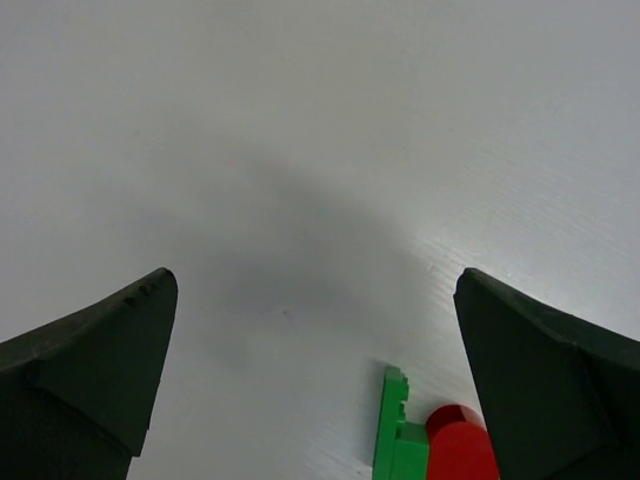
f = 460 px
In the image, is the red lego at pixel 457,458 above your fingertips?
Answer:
No.
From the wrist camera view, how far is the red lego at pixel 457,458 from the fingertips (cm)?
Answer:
17.0 centimeters.
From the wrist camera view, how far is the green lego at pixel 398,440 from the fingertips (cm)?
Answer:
15.8 centimeters.
